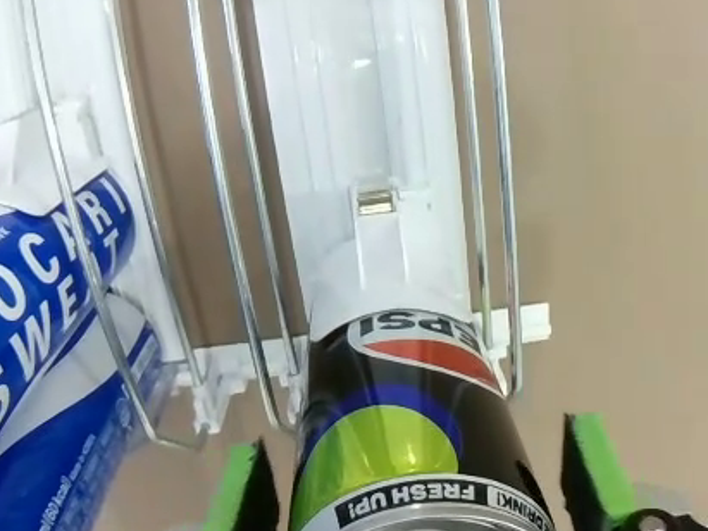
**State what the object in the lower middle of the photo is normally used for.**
Holding a drink

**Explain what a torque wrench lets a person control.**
It lets a person control how tightly a bolt or nut is turned by applying a set torque.

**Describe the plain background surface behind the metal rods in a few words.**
A plain brown or tan surface

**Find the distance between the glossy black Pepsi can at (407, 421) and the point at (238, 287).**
It comes to 0.133 m.

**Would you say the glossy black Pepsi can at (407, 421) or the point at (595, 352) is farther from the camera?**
I think the point at (595, 352).

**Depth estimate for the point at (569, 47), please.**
About 0.211 m from the camera.

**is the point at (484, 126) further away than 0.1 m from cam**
Yep

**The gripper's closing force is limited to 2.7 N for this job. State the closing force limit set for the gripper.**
The gripper's closing force is limited to 2.7 N.

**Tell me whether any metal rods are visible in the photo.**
Yes, several thin metal rods are visible.

